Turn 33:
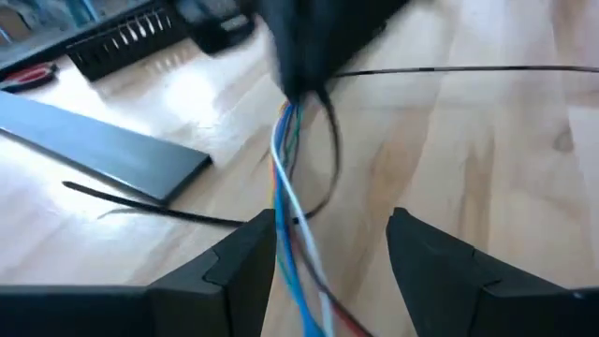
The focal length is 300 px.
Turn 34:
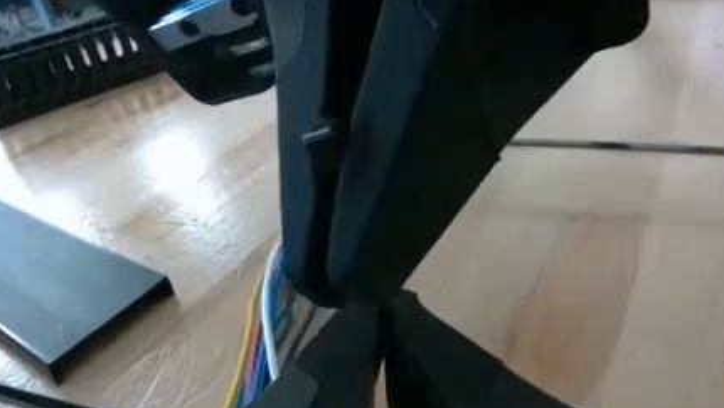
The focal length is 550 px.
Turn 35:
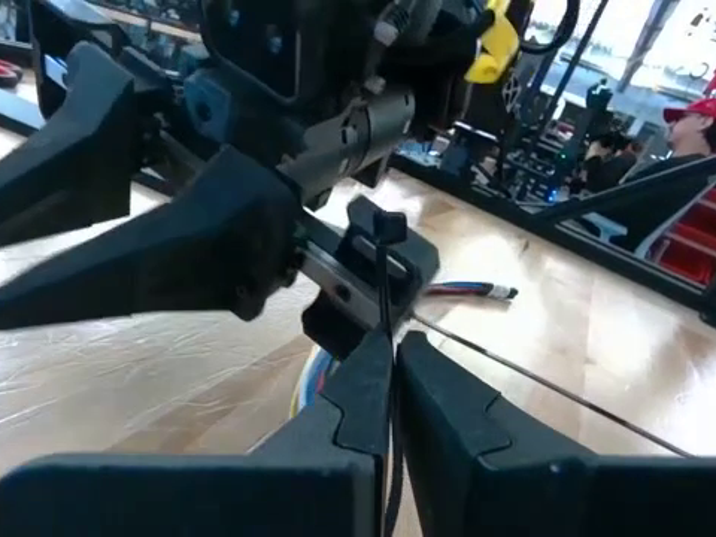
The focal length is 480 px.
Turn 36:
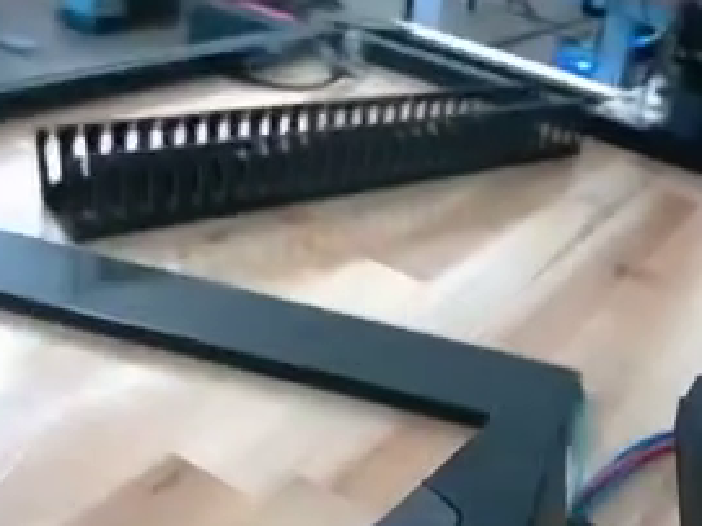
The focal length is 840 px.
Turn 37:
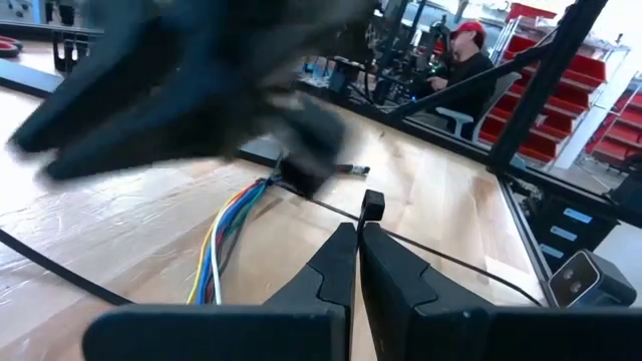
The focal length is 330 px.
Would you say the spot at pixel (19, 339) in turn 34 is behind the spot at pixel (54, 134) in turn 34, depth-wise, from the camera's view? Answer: no
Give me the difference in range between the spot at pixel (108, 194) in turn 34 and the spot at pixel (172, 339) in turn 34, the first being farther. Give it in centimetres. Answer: 9.8 centimetres
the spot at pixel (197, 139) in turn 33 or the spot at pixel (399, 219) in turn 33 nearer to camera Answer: the spot at pixel (399, 219) in turn 33
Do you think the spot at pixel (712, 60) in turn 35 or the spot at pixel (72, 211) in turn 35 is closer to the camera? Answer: the spot at pixel (72, 211) in turn 35
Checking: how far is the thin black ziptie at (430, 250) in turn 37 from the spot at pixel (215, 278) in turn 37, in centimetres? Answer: 19.5 centimetres
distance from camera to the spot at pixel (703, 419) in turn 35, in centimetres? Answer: 31.3 centimetres
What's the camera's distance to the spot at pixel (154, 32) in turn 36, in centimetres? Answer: 406.4 centimetres
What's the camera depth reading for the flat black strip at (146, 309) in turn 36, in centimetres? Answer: 41.4 centimetres
